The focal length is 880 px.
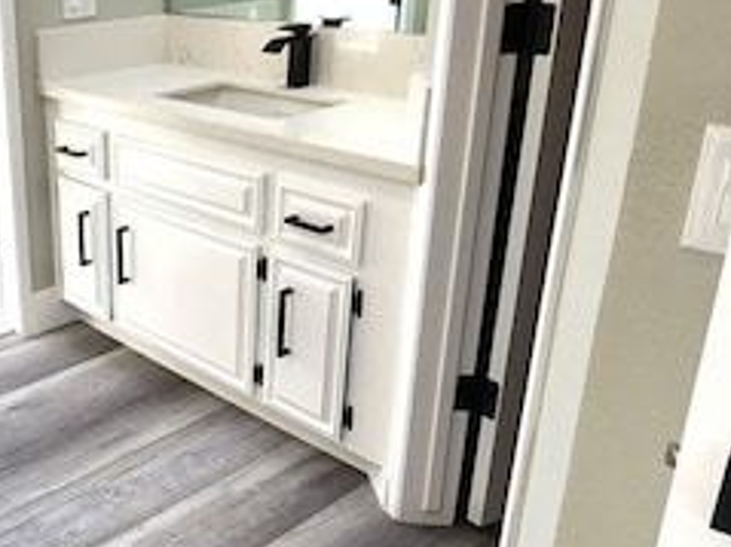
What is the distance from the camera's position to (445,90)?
1.76 m

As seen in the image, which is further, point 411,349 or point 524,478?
point 411,349

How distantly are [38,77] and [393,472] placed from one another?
1536 mm

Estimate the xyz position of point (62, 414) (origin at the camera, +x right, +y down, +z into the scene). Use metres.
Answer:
(-0.86, 0.41, 2.41)

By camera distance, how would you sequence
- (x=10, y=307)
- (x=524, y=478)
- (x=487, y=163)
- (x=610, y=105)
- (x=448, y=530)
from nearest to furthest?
(x=610, y=105) → (x=524, y=478) → (x=487, y=163) → (x=448, y=530) → (x=10, y=307)

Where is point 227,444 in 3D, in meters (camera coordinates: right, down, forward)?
(-0.38, 0.47, 2.39)

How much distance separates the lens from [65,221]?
2.69 meters

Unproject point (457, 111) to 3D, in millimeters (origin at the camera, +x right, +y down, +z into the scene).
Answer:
(161, -313, 1784)

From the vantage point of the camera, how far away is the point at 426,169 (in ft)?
6.01

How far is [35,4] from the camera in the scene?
2.45m

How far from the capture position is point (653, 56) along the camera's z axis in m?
1.00

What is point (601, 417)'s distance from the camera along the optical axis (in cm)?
117

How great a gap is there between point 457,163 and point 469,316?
350 millimetres

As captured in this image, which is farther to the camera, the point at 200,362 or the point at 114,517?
the point at 200,362

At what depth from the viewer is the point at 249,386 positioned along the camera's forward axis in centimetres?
237

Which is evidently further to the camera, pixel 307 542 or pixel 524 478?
pixel 307 542

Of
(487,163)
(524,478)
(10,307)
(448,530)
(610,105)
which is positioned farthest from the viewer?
(10,307)

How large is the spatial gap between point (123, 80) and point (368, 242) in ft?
3.50

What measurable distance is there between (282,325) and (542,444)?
1049 mm

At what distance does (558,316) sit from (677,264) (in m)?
0.19

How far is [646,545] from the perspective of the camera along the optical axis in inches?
46.7

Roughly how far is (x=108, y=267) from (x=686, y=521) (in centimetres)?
208

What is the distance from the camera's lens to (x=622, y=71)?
3.44 feet
